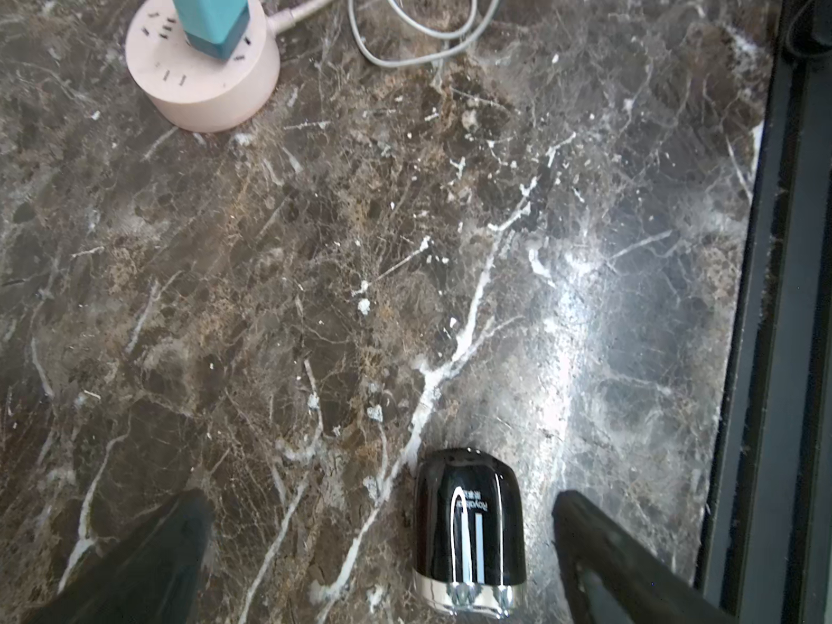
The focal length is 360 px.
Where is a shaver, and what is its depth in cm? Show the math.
Pixel: (470, 531)
Edges: (415, 531), (523, 532)
Apparent size = √((523 - 415)² + (532 - 531)²) = 108 px
Real size ≈ 5.4 cm
Distance = focal length × real size / apparent size = 360 × 5.4 / 108 = 18.0 cm
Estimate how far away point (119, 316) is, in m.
0.241
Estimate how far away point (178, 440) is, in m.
0.222
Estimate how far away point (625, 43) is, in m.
0.258
